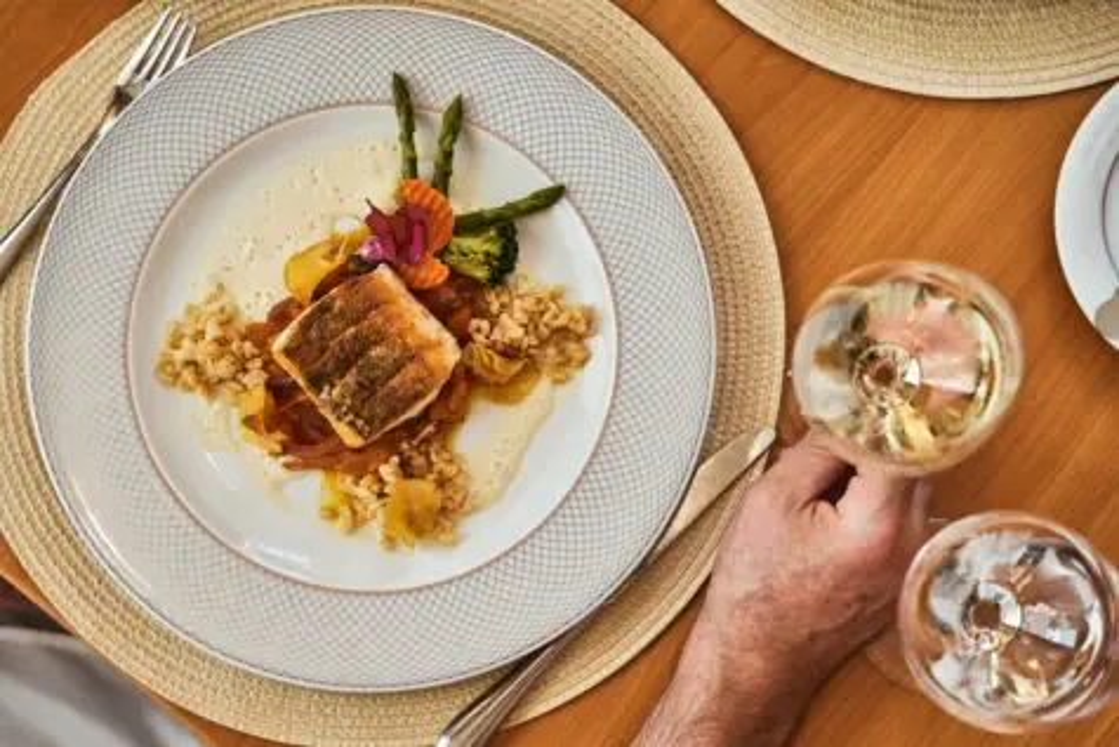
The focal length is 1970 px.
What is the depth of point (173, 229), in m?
0.838
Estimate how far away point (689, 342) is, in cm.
81.7
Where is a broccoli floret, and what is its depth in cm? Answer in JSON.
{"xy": [484, 253], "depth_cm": 83.2}
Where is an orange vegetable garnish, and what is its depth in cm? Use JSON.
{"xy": [434, 213], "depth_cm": 83.1}
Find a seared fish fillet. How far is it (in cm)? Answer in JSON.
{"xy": [368, 357], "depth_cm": 85.0}
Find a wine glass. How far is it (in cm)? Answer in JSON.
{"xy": [908, 366], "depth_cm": 76.8}
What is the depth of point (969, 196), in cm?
83.2
